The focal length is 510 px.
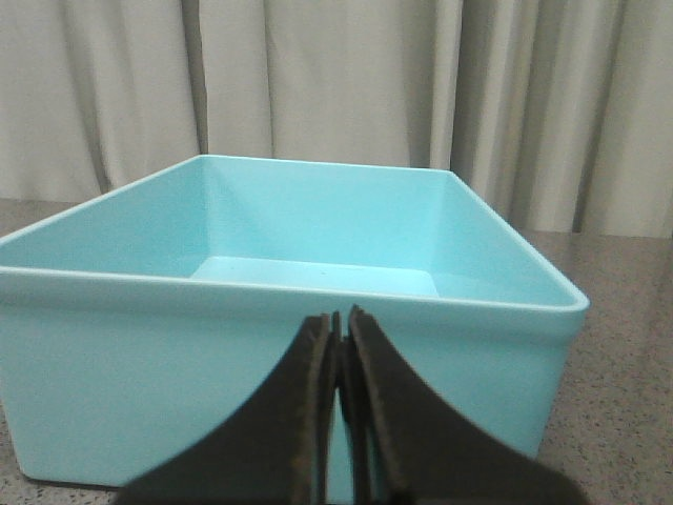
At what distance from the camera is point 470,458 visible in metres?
0.063

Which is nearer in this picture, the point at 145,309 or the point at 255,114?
the point at 145,309

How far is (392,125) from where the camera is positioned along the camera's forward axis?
663 millimetres

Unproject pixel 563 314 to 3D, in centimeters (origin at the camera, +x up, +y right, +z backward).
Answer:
(-3.0, 8.0, -18.3)

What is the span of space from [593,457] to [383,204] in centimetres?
28.2

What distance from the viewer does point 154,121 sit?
660mm

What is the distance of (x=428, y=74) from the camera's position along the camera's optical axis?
66.2 centimetres

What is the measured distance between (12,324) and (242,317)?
0.089 m

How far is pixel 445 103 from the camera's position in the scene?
653 millimetres

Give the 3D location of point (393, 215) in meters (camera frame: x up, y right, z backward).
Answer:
(0.013, 0.054, -0.495)

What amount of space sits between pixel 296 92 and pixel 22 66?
1.123ft

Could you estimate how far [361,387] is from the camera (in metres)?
0.095

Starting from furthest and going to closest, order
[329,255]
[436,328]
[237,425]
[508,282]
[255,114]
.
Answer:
[255,114] > [329,255] > [508,282] > [436,328] > [237,425]

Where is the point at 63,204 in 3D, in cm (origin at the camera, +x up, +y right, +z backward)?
(3.3, -36.6, -69.5)

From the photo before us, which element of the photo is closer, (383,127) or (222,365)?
(222,365)

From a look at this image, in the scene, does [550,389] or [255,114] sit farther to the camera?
[255,114]

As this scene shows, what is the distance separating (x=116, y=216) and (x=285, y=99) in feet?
1.244

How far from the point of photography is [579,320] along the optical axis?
186mm

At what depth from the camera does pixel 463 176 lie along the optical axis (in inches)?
27.95

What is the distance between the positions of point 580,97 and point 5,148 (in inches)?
29.15

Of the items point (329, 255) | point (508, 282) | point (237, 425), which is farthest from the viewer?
point (329, 255)

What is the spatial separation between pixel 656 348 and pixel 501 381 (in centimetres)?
26.1

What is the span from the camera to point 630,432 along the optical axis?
0.933 feet
